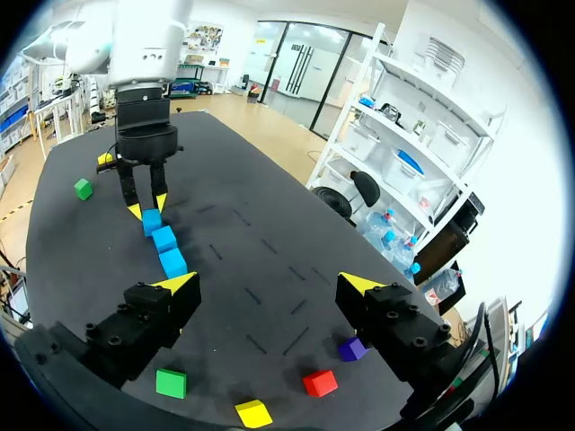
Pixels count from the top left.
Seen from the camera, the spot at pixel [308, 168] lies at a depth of 86.5 inches.
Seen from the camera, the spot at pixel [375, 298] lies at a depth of 2.6 inches.
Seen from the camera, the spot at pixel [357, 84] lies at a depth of 42.8 inches.
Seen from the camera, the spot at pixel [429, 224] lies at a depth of 41.2 inches.
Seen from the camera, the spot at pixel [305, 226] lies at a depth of 15.2 inches.
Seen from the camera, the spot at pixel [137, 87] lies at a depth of 5.3 inches.
